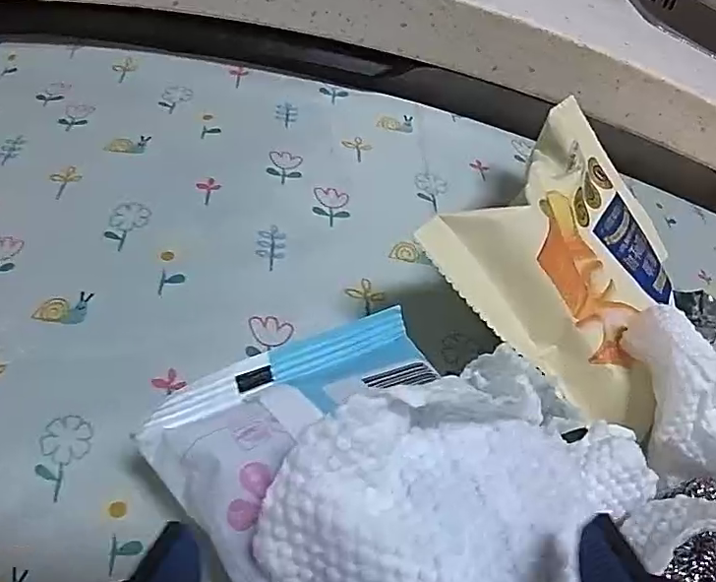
How do the point at <145, 470> and the point at <387, 60> compare, which is closer to the camera?
Answer:
point at <145, 470>
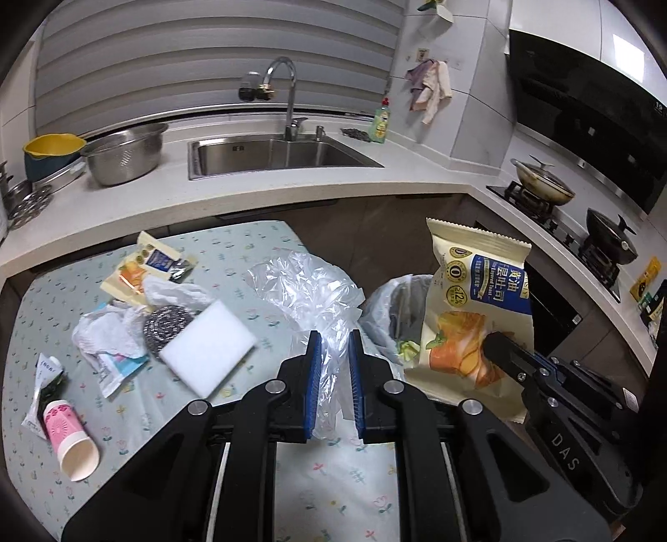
How do the point at <379, 360> and the point at <272, 328> compare, which is closer to the camera?
Answer:
point at <379, 360>
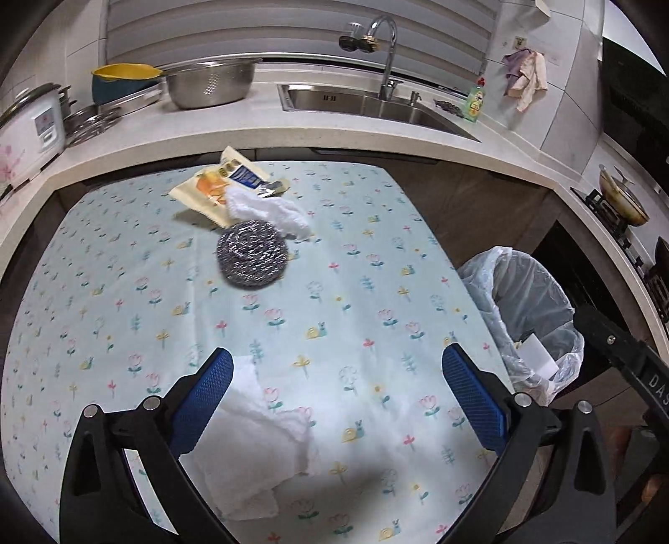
How do the point at <448, 365> and the point at <225, 295> compare, which is closer to the camera?
Answer:
point at <448, 365>
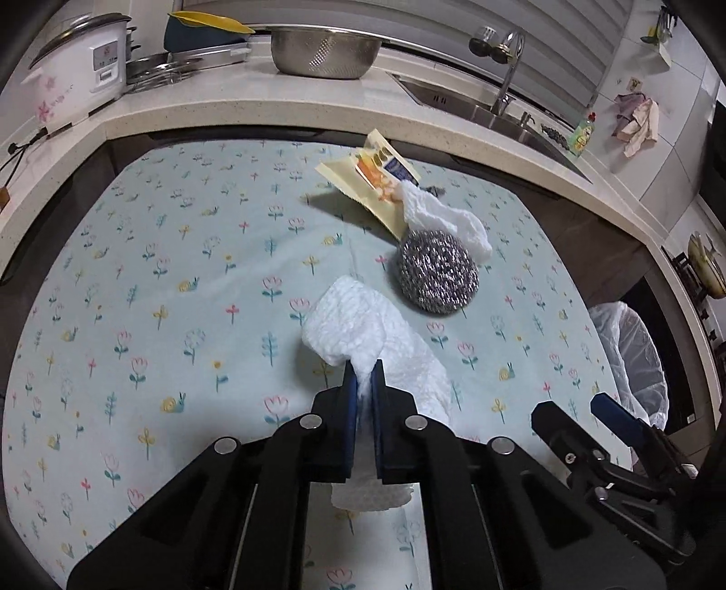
How do the point at <384, 526> and the point at <277, 351> compare, which is closer to the camera?
Answer:
point at <384, 526>
